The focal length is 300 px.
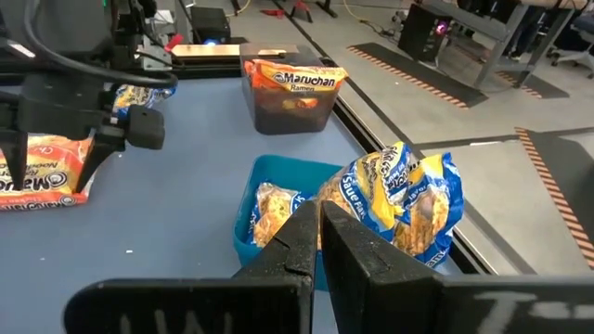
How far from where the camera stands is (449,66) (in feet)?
10.060

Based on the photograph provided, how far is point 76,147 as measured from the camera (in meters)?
0.360

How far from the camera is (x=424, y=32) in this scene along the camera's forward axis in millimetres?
3042

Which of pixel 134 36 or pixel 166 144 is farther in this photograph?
pixel 134 36

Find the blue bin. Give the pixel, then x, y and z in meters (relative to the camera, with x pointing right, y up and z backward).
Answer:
[252, 218], at (-0.044, -0.055, -0.318)

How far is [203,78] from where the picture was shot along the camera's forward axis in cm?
60.1

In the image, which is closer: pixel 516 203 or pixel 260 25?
pixel 516 203

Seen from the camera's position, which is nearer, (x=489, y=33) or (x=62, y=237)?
(x=62, y=237)

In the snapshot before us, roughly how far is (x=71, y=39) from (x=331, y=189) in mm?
241

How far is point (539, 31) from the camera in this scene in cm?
275.8

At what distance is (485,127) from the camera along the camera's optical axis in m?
2.251

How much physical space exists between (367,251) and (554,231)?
6.536ft

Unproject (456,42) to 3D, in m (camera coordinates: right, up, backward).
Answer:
(1.700, 1.309, -3.199)

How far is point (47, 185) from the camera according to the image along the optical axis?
0.318 metres

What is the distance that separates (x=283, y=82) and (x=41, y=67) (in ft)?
0.873

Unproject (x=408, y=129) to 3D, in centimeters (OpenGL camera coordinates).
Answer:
(78.3, 25.2, -210.3)

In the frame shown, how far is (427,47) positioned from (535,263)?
2.374 meters

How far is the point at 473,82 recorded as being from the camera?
111.37 inches
